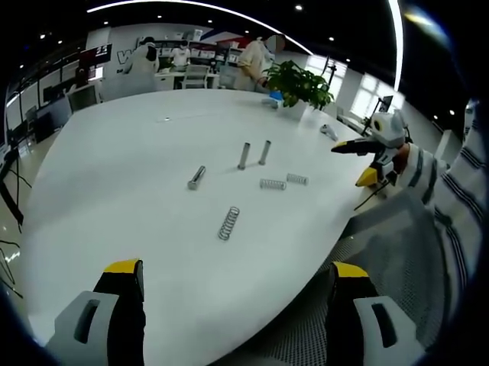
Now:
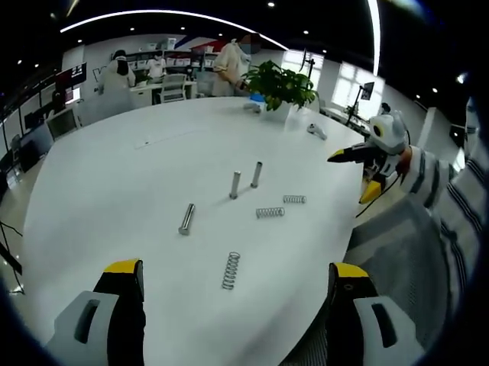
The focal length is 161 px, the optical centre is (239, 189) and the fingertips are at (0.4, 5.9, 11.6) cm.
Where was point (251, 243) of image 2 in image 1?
[252, 206]
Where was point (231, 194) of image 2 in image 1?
[239, 165]
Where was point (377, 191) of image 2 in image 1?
[373, 176]
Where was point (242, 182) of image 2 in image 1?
[251, 157]
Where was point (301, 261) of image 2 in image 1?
[296, 230]
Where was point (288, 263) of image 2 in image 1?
[284, 228]
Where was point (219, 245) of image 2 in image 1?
[222, 201]
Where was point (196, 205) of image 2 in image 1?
[207, 168]
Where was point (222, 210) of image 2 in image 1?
[229, 176]
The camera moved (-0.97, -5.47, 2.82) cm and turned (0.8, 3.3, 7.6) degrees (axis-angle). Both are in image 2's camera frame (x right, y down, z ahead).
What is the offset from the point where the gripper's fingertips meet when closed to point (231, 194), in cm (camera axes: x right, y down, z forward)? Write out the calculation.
Same point in image 1: (239, 165)
Lens distortion: small
Without the rotation = (239, 165) rotated by (-0.8, -3.3, -7.6) degrees = (227, 168)
Disparity in y = 168 − 194 = -26 px
Pixels from centre = 168 − 189 = -21 px
Depth = (focal length × move down − pixels from centre × move ahead) ÷ disparity = (161 × (-5.47) − (-21) × 2.82) ÷ (-26) = (-880.67 − (-59.22)) ÷ (-26) = -821.45 ÷ (-26) = 31.6 cm
Right of the camera = (x − centre x) × depth ÷ focal length = (231 − 239) × 31.6 ÷ 161 = -1.6 cm
Down from the camera = (y − centre y) × depth ÷ focal length = (194 − 189) × 31.6 ÷ 161 = 1.0 cm
From the fingertips = (right, down, depth) − fingertips = (-1.6, 1.0, 31.6) − (0.4, 5.9, 11.6) = (-2.0, -4.9, 20.0) cm
Between the fingers? no
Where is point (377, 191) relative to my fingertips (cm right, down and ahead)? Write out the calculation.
Same point in image 1: (373, 176)
Lens distortion: too large to triangulate
Depth ≈ 19.1 cm
Right of the camera ≈ 22.5 cm
Down from the camera ≈ 0.2 cm
From the fingertips = (right, down, depth) − fingertips = (22.5, 0.2, 19.1) − (0.4, 5.9, 11.6) = (22.1, -5.7, 7.5) cm
Between the fingers? no
